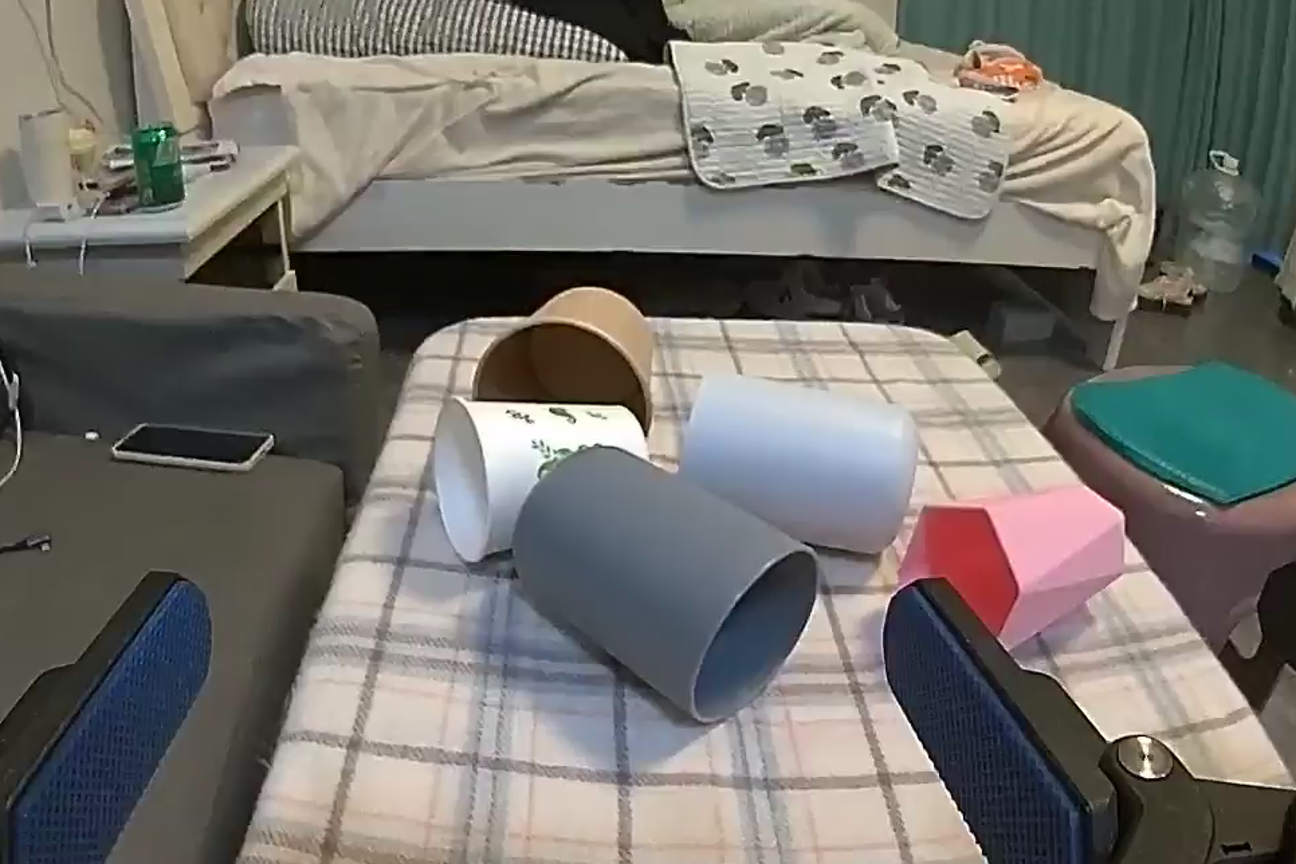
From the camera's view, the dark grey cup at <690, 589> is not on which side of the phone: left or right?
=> Left
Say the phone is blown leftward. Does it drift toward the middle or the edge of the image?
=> The edge
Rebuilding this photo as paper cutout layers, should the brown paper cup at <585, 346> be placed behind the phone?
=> No
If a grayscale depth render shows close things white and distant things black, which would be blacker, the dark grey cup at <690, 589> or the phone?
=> The phone
